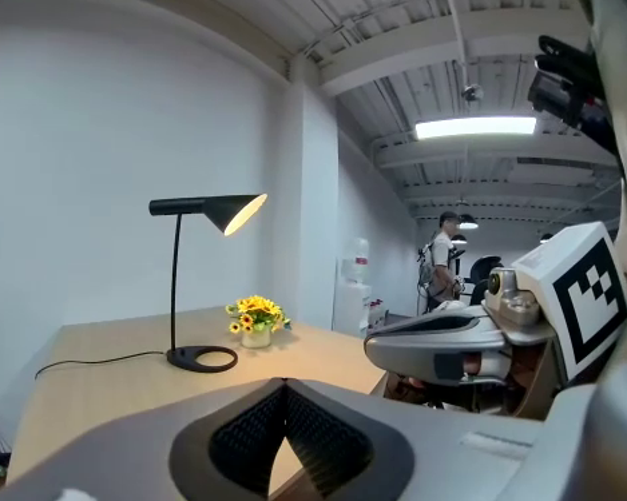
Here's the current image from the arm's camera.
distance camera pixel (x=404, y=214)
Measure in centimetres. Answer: About 484.7 centimetres
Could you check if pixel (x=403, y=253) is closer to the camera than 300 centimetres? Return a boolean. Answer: False
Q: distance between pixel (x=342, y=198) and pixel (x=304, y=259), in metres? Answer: About 1.309 metres
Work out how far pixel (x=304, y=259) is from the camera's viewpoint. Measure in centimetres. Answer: About 139.0 centimetres
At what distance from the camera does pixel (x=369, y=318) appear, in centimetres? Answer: About 259.8 centimetres
